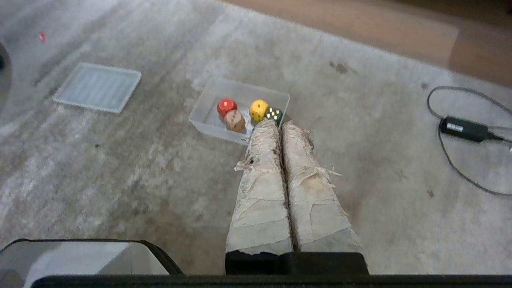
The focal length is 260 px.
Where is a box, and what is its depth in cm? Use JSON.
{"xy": [206, 109], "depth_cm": 85.5}
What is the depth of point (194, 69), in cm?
94.1
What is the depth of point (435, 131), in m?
0.777
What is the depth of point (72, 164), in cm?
78.3
